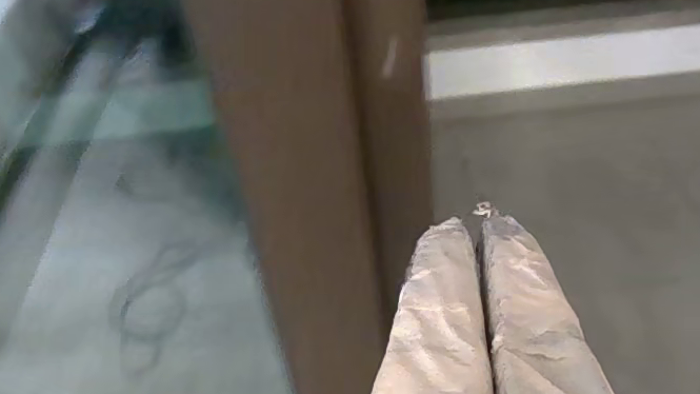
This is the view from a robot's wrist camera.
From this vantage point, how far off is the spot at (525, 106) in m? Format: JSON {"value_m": 2.25}
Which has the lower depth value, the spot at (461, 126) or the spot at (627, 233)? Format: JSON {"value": "spot at (627, 233)"}
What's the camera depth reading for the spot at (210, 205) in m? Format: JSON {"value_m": 1.98}
